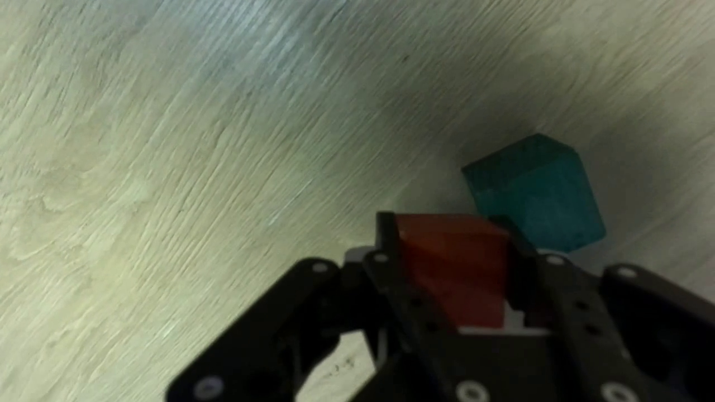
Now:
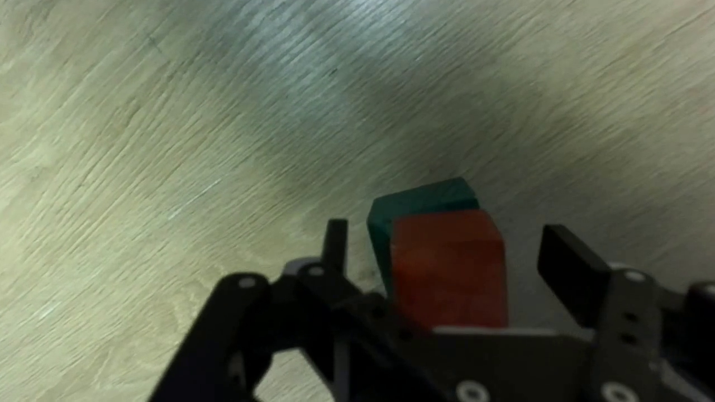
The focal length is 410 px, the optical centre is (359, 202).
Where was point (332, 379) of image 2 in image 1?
on the gripper
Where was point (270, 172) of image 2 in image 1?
[359, 163]
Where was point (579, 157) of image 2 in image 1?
[646, 93]
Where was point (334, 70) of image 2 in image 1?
[406, 56]
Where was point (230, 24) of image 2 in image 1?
[300, 31]
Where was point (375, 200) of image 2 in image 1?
[462, 169]
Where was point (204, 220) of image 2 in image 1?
[303, 219]
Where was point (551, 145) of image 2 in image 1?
[620, 87]
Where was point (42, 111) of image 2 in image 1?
[130, 150]
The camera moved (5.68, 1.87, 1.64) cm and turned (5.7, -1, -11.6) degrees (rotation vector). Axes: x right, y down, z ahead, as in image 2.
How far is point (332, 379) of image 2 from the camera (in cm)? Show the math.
Same point in image 1: it moves with the camera, so can't triangulate
Estimated depth ~ 10.7 cm
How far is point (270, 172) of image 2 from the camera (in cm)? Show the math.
Same point in image 1: (359, 163)
Lens distortion: small
With the camera's turn undone = (359, 163) rotated by (-5.7, 1, 11.6) degrees = (370, 205)
Parallax in x = 370 - 270 = 100 px
Pixels from centre = 370 - 359 = 11 px
Depth = (focal length * move right - pixels from centre * move ahead) / parallax = (410 * 5.68 - 11 * 1.64) / 100 = (2328.8 - 18.04) / 100 = 2310.76 / 100 = 23.1 cm
